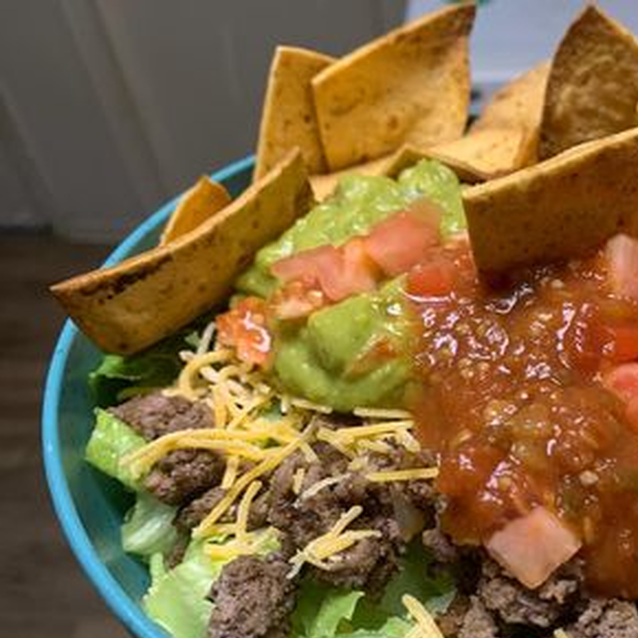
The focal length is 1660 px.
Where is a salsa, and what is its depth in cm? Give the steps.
Position in the image: (537, 416)
Endpoints: (463, 245), (612, 592)
Apparent span = sqrt((612 - 463)^2 + (592 - 245)^2) = 378 px
Actual span: about 7.2 cm
Depth = focal length * actual span / apparent span = 1660 * 7.2 / 378 = 31.6 cm
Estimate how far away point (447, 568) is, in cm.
31.9
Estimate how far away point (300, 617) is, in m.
0.329
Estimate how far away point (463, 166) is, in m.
0.380
